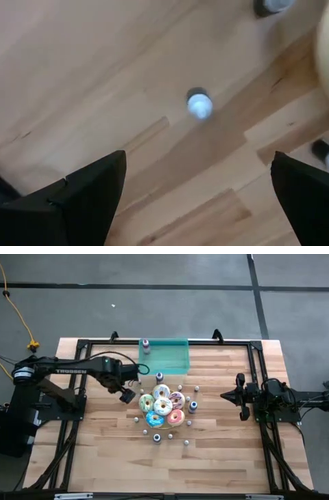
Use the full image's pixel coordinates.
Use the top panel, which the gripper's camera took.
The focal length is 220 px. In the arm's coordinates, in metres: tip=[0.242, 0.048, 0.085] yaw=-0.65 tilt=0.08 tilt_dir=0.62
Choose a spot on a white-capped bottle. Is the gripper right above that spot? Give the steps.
White-capped bottle: pixel (200, 106)
Spot straight below the gripper: (191, 119)
Offset right in the image ≈ 0.003 m
Offset up in the image ≈ 0.020 m
Image right, in the arm's axes = (cos(yaw), sin(yaw)) = (cos(-0.65), sin(-0.65)) = (0.796, -0.605)
Image up, in the arm's axes = (-sin(yaw), cos(yaw)) = (0.605, 0.796)
Move = offset right × image right + offset up × image up = 0.003 × (0.796, -0.605) + 0.020 × (0.605, 0.796) = (0.014, 0.014) m
New position = tip + move = (0.242, 0.048) + (0.014, 0.014) = (0.256, 0.062) m
Distance to move = √(0.014² + 0.014²) = 0.01980 m
Lined up (within 0.02 m)? 0.01980 < 0.02, so yes
